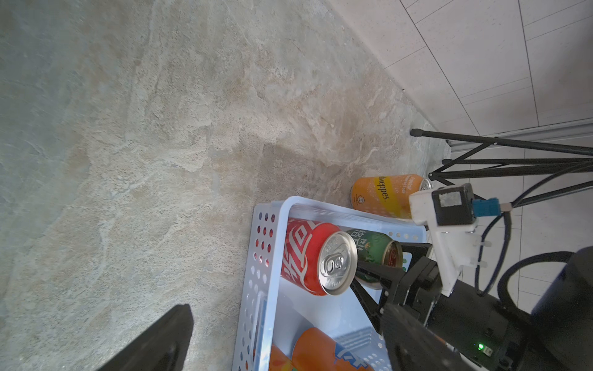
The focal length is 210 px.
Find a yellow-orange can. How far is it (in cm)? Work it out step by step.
Position in the image: (385, 195)
Edges: (391, 176), (391, 217)
Apparent size = 217 - 176 = 41 px
True size ≈ 6.0 cm
Distance from the camera = focal length × true size / apparent size = 210 × 6.0 / 41 = 30.7 cm
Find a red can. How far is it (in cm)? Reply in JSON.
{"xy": [307, 257], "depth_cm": 17.5}
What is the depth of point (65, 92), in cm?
16.1
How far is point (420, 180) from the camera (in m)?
0.300
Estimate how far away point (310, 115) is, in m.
0.315
